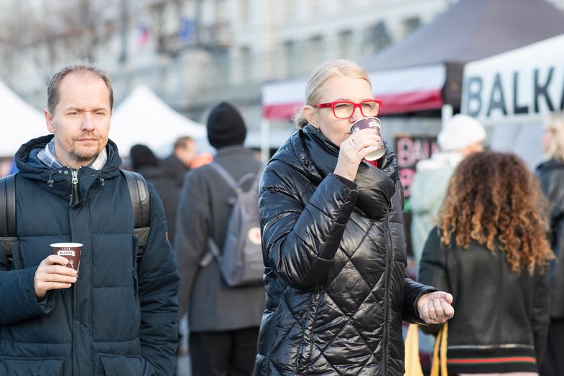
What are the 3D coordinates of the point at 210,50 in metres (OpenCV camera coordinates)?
(-3.41, -6.53, 45.39)

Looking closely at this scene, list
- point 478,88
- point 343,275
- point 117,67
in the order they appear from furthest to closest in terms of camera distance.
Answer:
point 117,67 → point 478,88 → point 343,275

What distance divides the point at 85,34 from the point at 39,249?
4380cm

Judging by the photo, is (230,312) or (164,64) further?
(164,64)

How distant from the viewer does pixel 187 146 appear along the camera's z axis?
10622 mm

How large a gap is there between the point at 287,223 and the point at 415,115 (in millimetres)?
7409

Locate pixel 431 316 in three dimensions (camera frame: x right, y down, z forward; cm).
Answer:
(46, 40, 296)

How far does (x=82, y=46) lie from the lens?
152ft

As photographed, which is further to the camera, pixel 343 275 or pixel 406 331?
pixel 406 331

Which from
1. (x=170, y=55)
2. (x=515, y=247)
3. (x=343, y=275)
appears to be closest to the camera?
(x=343, y=275)

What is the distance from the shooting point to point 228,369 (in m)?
5.56

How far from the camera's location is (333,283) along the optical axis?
287 centimetres

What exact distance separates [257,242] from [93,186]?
2.31 m

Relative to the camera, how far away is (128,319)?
3.06 m

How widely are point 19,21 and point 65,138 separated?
1990 inches

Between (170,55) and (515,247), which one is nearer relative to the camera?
(515,247)

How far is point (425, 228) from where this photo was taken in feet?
20.8

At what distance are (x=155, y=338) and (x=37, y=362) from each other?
41cm

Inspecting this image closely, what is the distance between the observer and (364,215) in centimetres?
291

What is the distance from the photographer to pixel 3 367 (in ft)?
9.71

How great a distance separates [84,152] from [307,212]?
0.79 metres

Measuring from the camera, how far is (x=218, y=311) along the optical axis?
5318mm

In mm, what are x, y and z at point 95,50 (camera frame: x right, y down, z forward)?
(-9244, -6839, 47673)
